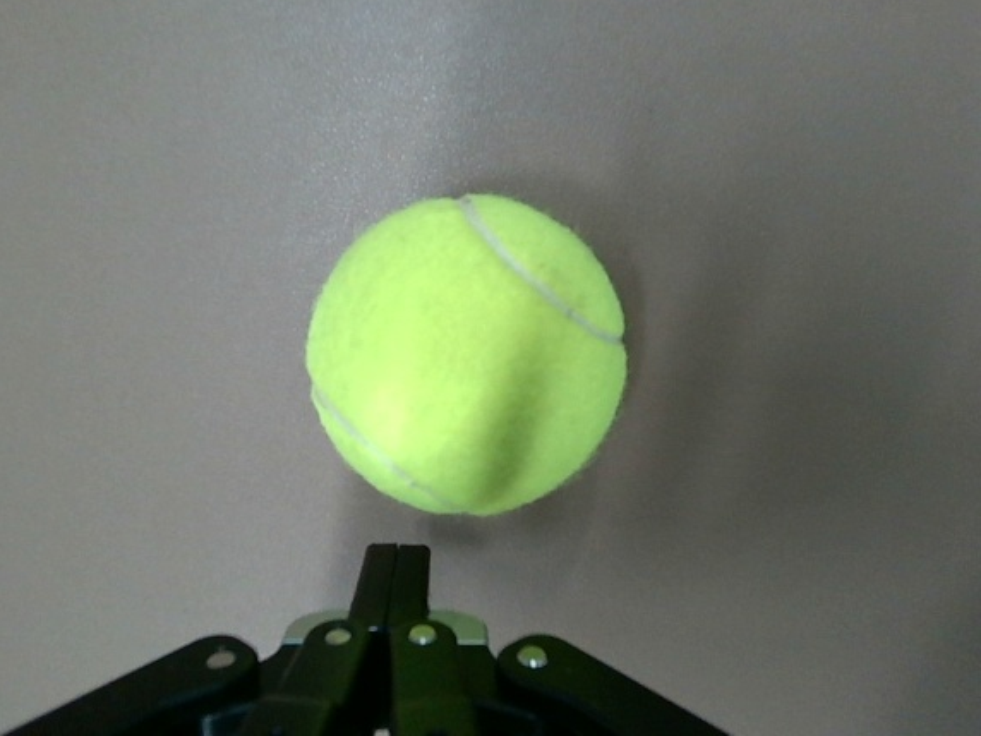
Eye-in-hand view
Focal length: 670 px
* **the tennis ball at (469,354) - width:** 2.3in
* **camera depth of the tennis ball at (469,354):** 4.2in
